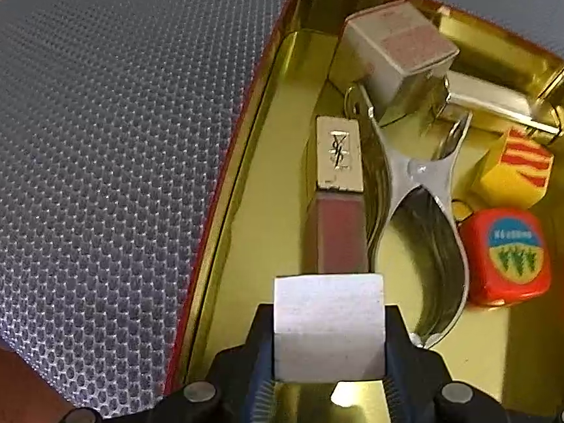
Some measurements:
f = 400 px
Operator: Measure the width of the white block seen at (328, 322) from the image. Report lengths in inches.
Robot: 1.2 inches
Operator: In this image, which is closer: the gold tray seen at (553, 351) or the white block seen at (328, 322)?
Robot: The white block
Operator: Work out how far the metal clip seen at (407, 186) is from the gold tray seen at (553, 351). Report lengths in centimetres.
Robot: 11.6 centimetres
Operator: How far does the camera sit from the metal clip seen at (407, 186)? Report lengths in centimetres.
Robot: 17.0 centimetres
